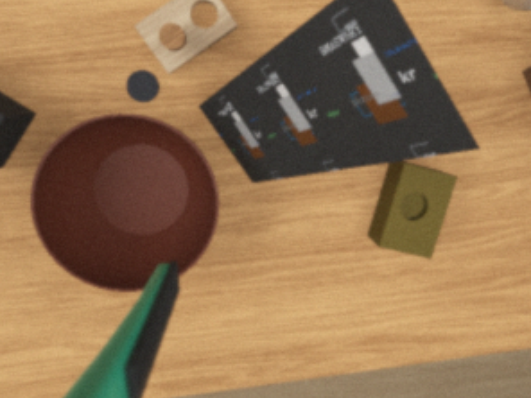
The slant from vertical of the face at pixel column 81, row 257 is 19°.
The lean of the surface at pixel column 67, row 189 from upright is 32°.
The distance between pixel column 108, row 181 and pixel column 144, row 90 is 76 mm.
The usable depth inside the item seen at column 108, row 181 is 48 mm.
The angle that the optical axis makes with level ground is 76°.
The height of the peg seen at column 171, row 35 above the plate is 15 mm.
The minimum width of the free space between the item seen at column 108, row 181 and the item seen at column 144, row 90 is 25 mm.
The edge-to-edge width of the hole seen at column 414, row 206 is 22 mm.
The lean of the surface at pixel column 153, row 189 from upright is 90°.
